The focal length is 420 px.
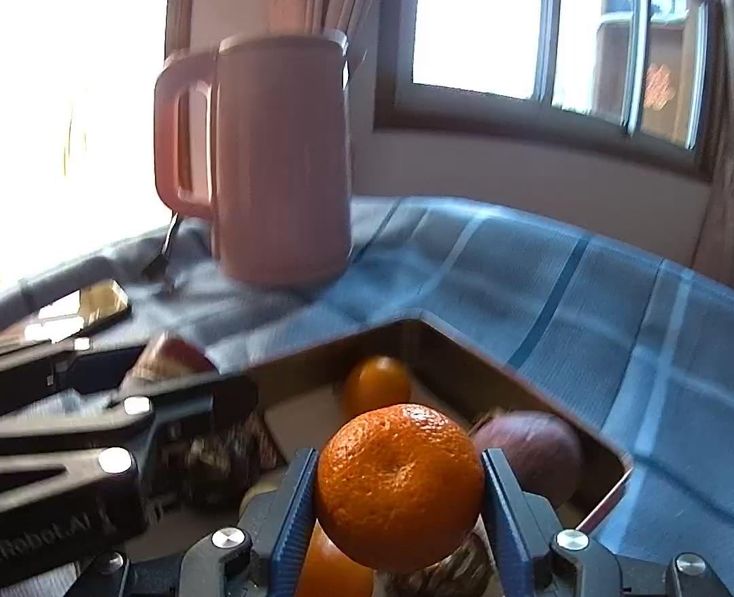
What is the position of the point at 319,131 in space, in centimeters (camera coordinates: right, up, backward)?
(-4.2, 14.5, -33.9)

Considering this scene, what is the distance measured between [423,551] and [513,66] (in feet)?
4.810

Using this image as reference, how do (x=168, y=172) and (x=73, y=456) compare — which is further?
(x=168, y=172)

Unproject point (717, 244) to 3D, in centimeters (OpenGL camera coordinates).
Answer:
(180.5, 35.5, -160.0)

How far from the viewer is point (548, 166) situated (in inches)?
50.15

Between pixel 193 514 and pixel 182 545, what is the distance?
0.055 feet

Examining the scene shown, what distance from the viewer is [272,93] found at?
0.311 metres

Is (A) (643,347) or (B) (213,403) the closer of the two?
(B) (213,403)

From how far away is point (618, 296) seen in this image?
296 mm

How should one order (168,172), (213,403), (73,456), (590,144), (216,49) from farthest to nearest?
(590,144) > (168,172) > (216,49) > (213,403) > (73,456)

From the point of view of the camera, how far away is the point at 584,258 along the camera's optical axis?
1.087 ft

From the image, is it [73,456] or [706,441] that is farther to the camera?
[706,441]

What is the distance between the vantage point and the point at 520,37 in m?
1.140

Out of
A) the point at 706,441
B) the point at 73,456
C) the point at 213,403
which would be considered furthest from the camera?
the point at 706,441

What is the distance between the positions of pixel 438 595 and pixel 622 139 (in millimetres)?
1806

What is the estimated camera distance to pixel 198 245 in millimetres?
434

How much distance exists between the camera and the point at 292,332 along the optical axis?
0.298m

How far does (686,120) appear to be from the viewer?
1.512 m

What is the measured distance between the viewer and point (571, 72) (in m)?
1.248

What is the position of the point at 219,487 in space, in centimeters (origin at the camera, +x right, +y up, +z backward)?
(-6.1, -7.5, -14.9)

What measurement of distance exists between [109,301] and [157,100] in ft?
0.605

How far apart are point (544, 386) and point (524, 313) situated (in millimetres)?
77

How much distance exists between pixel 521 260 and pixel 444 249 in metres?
0.074
